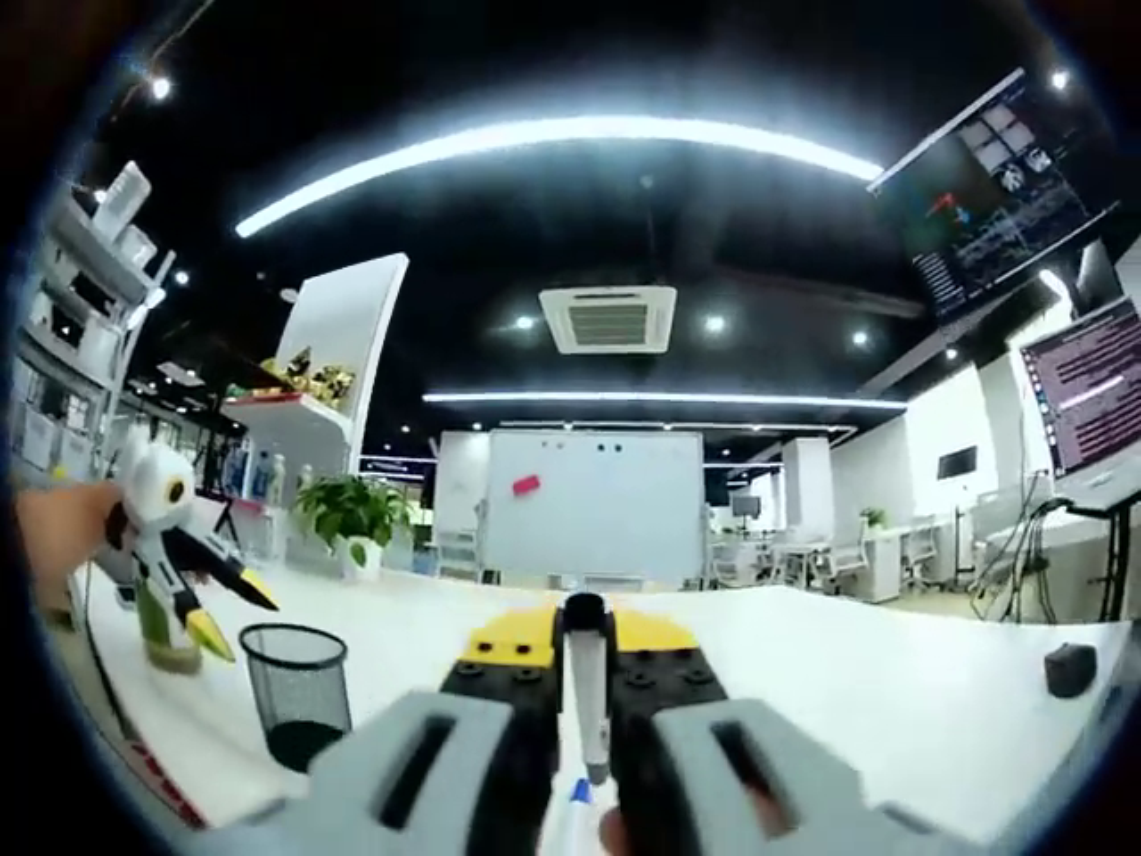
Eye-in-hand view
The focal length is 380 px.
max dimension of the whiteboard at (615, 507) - 0.9 metres
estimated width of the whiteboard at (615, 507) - 0.6 metres
